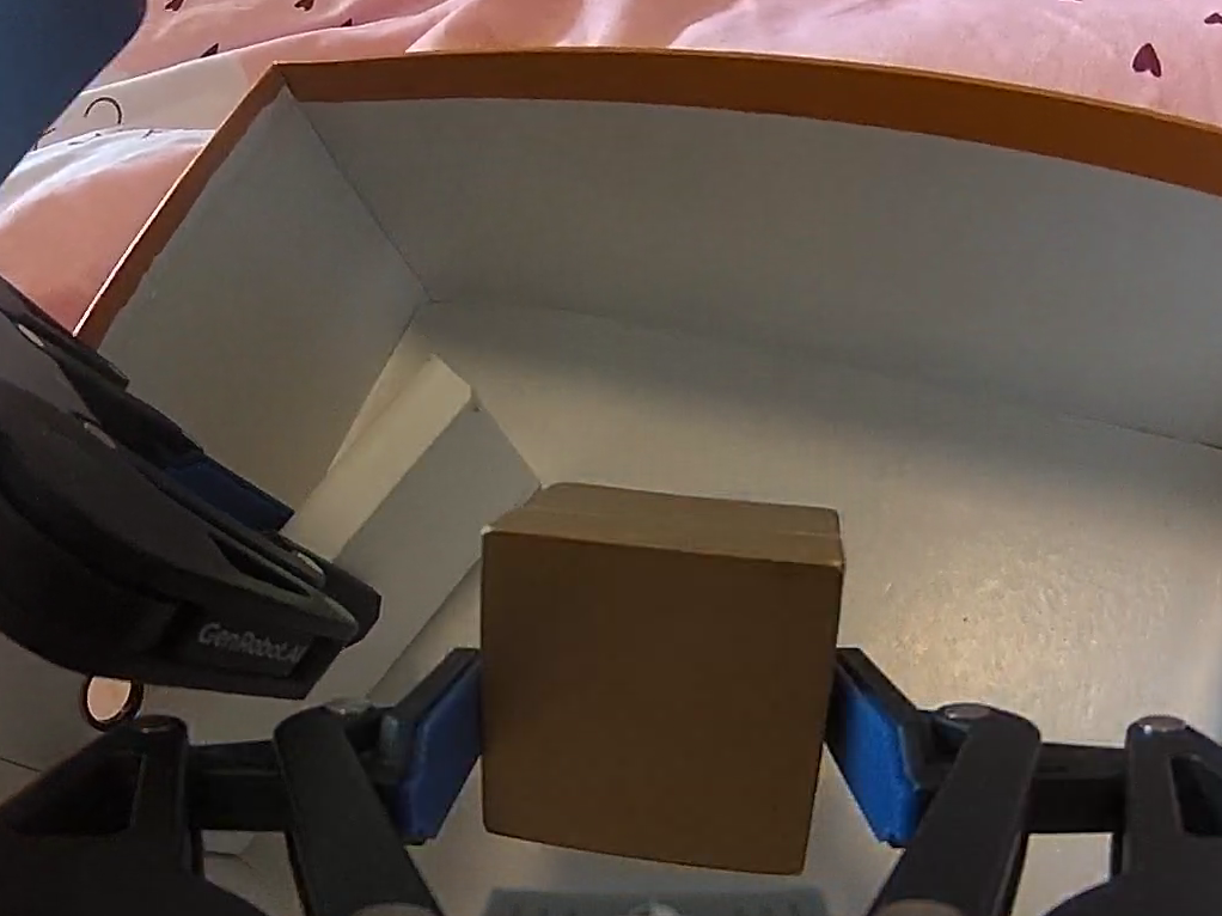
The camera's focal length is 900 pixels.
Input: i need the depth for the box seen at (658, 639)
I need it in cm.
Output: 12.7
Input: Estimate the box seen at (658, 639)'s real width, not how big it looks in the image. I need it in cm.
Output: 5.1
